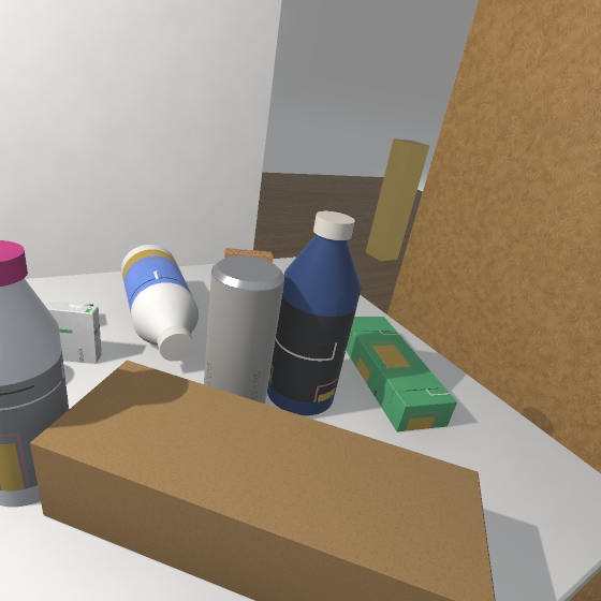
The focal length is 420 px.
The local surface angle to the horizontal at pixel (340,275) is 60°.
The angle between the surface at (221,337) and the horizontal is 90°.
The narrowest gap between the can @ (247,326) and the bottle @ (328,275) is 1 cm.
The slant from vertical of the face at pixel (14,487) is 1°.
